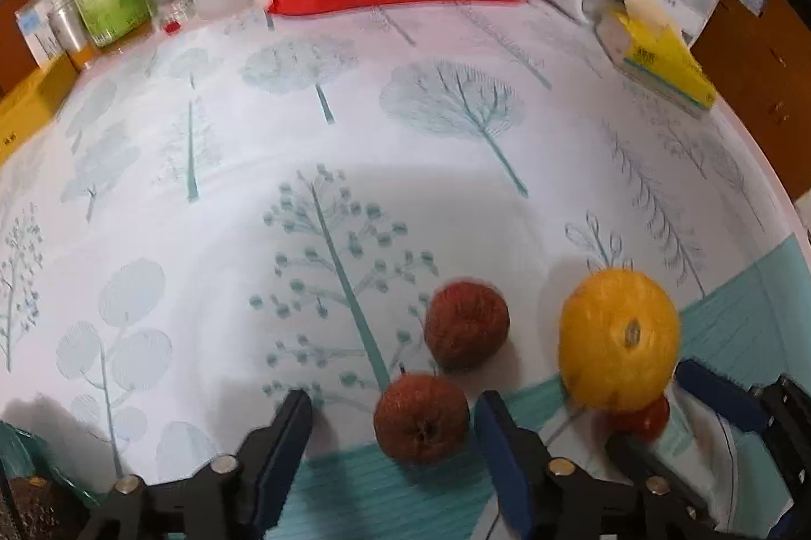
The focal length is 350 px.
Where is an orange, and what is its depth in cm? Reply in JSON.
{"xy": [618, 347], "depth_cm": 9.4}
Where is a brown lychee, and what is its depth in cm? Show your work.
Position in the image: (421, 418)
Edge pixels: (373, 418), (469, 418)
Size in the image = 469 - 373 = 96 px
Actual size ≈ 3.0 cm
Distance = focal length * actual size / size in the image = 350 * 3.0 / 96 = 10.9 cm
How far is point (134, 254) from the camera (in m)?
0.138
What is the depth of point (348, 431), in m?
0.122
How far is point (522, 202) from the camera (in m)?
0.160
